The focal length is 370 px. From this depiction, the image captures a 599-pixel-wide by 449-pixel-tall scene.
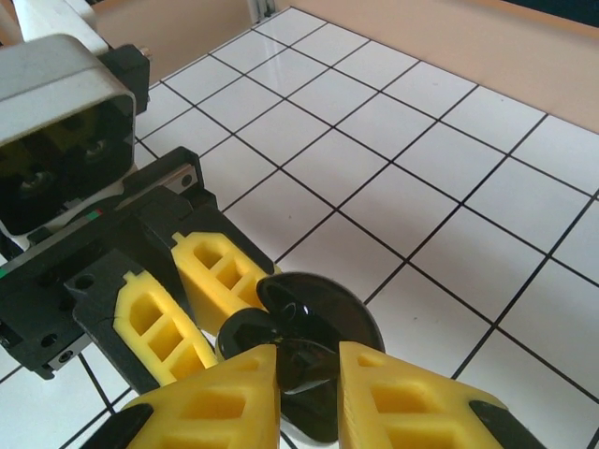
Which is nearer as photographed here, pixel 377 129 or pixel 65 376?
pixel 65 376

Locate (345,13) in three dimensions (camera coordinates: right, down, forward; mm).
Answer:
(80, -368, 628)

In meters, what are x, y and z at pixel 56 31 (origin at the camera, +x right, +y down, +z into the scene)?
(-0.069, -0.056, 0.104)

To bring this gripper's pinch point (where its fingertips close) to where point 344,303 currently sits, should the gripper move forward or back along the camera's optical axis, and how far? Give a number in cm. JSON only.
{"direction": "forward", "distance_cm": 1.8}

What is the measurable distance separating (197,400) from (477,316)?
33.6 centimetres

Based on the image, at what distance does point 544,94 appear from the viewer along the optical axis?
1.547ft

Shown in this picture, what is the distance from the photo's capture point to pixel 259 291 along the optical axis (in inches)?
4.61

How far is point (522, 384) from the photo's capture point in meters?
0.309

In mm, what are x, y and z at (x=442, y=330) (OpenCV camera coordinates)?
(132, 95, 341)

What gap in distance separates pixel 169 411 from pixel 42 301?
0.312 feet

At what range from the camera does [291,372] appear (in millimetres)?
94

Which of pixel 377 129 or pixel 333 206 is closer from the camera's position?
pixel 333 206

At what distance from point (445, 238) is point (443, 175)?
3.52 inches

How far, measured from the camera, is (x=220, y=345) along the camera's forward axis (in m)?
0.111

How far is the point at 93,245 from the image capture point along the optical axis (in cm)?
13.3

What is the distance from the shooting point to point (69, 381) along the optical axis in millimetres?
352

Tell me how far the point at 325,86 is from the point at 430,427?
1.849 feet

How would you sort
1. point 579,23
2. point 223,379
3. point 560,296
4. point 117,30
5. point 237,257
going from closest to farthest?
point 223,379 < point 237,257 < point 560,296 < point 579,23 < point 117,30

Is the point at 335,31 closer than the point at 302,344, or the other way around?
the point at 302,344

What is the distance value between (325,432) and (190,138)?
49.1 cm

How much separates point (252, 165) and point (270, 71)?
20.7 centimetres

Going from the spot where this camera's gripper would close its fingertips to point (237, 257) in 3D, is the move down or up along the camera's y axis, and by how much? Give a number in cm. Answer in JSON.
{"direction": "up", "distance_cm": 2.3}

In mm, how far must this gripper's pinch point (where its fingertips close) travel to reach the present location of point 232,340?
29

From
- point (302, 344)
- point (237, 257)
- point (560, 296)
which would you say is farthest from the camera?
point (560, 296)

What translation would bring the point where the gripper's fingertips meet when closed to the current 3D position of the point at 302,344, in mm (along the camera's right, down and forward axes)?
(-1, -3, 8)

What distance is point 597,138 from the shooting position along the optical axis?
17.63 inches

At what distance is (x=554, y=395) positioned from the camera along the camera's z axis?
0.990ft
